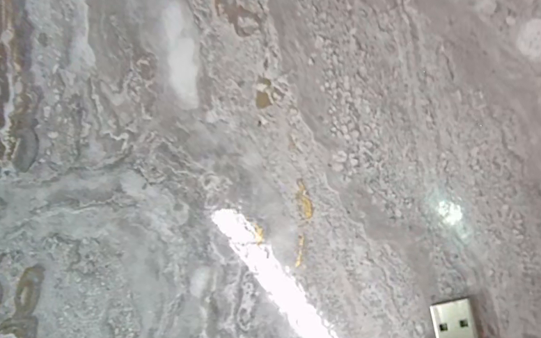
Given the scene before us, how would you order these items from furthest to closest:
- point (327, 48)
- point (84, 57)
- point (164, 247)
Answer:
point (84, 57), point (164, 247), point (327, 48)

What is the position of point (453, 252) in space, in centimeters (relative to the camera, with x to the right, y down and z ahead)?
(5.2, 2.2, 12.7)

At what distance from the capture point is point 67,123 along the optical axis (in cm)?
20.1

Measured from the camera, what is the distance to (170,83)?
18.0cm

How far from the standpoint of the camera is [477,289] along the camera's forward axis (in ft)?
0.401

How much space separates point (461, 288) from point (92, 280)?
0.433 feet

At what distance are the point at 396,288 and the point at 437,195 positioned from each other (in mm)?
29

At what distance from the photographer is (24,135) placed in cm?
21.0

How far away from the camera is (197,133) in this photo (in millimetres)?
173

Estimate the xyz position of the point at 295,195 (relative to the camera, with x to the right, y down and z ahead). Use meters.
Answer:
(0.009, 0.008, 0.154)

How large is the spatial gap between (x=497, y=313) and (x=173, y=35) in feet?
0.441

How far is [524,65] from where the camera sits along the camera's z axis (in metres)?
0.120

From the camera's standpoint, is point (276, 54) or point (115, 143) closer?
point (276, 54)

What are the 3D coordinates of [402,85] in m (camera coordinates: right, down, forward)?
(0.039, -0.023, 0.138)

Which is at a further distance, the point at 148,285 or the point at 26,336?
the point at 26,336

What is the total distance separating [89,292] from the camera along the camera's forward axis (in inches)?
7.60

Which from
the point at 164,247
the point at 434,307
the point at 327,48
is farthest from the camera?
the point at 164,247

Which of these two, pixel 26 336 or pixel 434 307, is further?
pixel 26 336

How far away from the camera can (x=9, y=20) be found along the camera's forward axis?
0.709 feet

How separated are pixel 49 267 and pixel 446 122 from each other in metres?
0.152

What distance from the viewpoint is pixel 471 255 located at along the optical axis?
12.4 centimetres

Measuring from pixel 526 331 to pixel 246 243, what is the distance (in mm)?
92

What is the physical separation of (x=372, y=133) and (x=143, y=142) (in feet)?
0.268
